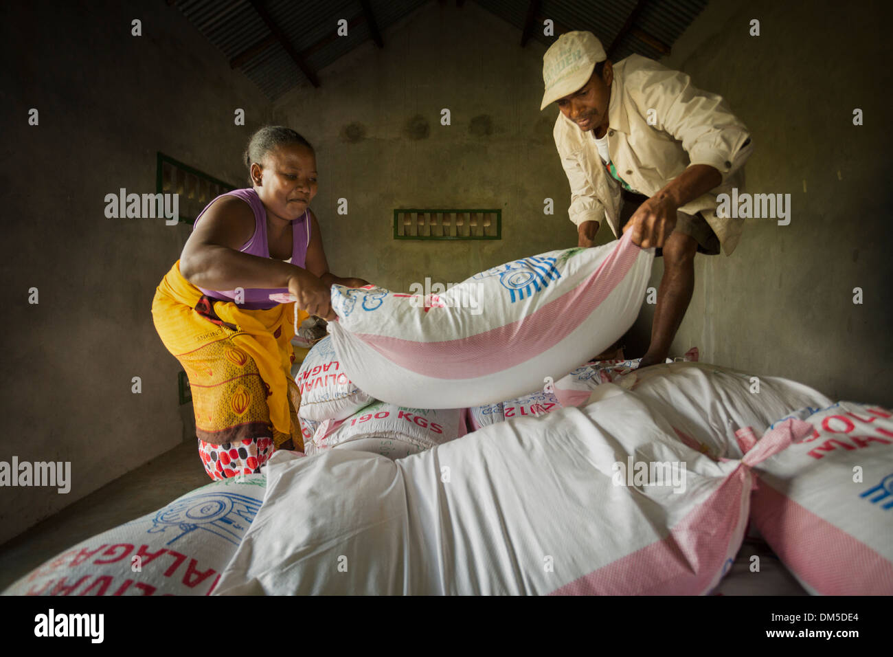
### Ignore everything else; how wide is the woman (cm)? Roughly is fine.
51

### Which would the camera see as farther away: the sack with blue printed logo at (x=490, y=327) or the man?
man

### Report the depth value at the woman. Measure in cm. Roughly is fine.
158

